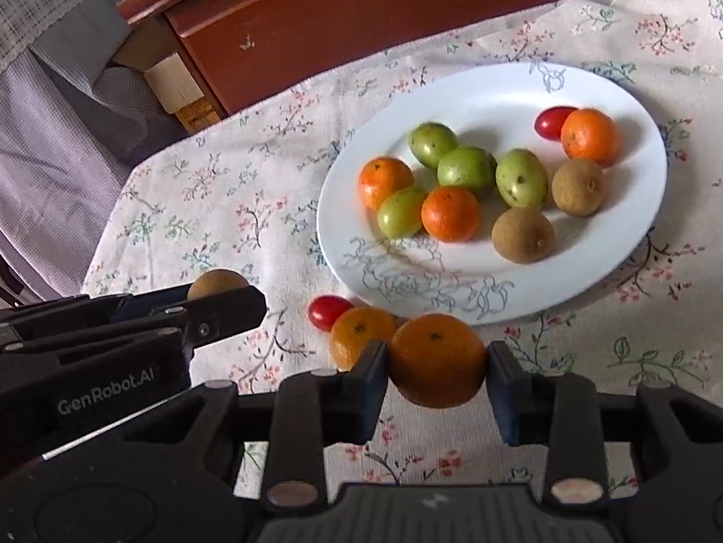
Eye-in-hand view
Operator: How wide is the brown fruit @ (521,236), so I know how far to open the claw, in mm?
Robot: 30mm
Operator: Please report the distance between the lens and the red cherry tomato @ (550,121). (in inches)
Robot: 10.7in
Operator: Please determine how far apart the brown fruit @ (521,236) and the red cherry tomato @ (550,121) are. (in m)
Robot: 0.089m
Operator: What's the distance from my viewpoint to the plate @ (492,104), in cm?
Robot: 32.0cm
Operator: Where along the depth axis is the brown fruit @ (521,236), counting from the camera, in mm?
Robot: 220mm
